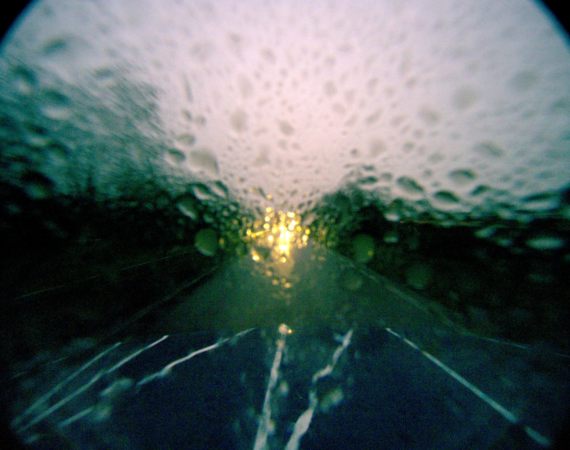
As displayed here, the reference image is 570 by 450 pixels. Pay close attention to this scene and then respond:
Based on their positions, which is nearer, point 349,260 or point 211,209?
point 349,260

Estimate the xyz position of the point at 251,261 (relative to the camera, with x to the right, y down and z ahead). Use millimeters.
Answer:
(-1618, 1622, 9489)

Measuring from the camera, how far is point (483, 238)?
8.88 meters

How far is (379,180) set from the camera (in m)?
16.8

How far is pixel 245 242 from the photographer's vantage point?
59.2 feet

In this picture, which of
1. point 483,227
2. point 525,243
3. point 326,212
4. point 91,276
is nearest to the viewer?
point 91,276

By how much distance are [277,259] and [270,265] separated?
165 cm

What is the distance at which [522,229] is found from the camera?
8.24 m

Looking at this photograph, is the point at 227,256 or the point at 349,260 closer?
the point at 349,260

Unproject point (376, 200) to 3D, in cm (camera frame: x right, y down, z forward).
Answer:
(756, -218, 1666)

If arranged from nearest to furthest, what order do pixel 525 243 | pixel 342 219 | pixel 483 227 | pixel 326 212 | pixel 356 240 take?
pixel 525 243
pixel 483 227
pixel 356 240
pixel 342 219
pixel 326 212

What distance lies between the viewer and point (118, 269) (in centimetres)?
621

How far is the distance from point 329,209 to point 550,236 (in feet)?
110

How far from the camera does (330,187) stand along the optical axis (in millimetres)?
31842

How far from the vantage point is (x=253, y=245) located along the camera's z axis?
16.7 m

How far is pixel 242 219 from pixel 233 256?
54450mm

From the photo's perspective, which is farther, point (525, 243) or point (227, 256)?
point (227, 256)

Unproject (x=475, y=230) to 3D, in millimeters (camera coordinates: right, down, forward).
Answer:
(9654, 159, 10176)

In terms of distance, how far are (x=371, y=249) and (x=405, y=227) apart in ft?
21.6

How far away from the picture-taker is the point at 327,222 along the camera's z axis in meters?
43.0

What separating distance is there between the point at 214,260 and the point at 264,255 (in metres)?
2.95

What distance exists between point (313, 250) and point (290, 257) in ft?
9.21

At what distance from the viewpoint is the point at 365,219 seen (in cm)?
1913
